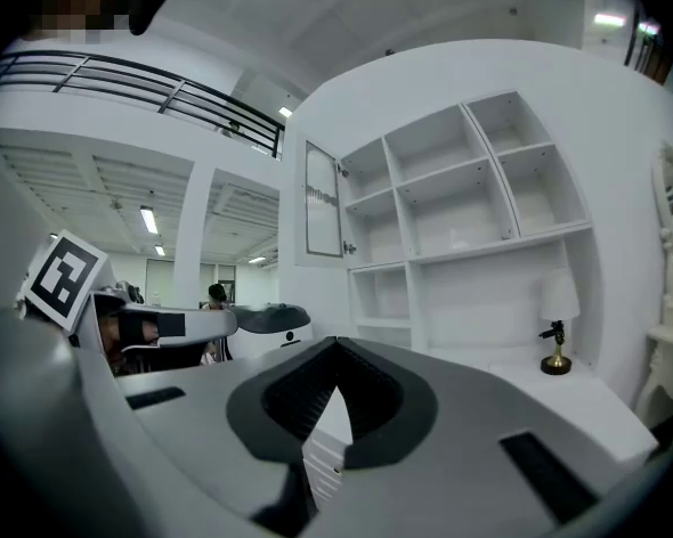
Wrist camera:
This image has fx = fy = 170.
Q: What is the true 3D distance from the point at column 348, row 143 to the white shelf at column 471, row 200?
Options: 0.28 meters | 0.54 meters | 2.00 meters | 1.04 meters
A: 1.04 meters
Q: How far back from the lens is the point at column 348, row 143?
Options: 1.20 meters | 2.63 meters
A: 1.20 meters
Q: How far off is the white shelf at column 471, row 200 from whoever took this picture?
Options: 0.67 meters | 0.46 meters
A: 0.67 meters
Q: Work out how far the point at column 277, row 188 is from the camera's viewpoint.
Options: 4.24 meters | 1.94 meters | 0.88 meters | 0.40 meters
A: 1.94 meters
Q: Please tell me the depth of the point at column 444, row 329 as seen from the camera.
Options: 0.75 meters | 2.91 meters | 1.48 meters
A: 0.75 meters
